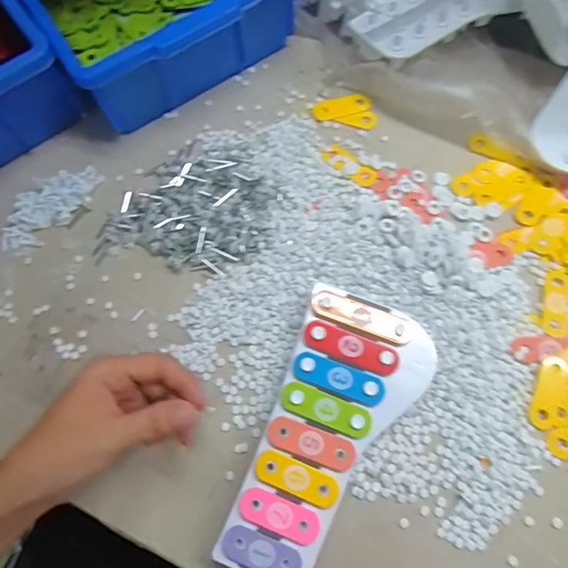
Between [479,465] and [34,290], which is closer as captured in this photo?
[479,465]

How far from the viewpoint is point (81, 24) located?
1.607ft

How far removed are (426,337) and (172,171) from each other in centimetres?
30.1

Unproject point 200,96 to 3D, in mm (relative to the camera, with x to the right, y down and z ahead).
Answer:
(-93, -210, 485)

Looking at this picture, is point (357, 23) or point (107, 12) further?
point (107, 12)

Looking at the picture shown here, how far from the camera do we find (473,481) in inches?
13.90

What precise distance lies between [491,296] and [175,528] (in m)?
0.339

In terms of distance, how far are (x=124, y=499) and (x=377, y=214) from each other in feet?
1.107

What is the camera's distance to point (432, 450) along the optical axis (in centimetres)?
36.3

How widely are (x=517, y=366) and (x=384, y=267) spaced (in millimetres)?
145

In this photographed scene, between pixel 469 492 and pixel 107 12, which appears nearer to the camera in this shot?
pixel 469 492

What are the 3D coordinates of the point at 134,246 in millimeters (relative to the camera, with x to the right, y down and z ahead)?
(-150, -37, 433)

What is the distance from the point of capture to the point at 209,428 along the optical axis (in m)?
0.372

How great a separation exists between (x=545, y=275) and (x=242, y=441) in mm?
321

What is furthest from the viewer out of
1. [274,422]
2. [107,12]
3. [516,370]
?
[107,12]

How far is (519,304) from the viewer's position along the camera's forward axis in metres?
0.402

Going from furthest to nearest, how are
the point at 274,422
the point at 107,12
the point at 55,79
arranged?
the point at 107,12
the point at 55,79
the point at 274,422

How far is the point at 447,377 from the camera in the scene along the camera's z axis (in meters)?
0.380

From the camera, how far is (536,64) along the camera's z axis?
1.579ft

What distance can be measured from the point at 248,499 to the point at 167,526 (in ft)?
0.266

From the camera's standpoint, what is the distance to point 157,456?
36.3 cm

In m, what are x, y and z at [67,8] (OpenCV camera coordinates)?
(-0.248, -0.315, 0.495)

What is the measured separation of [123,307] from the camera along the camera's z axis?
1.359 feet
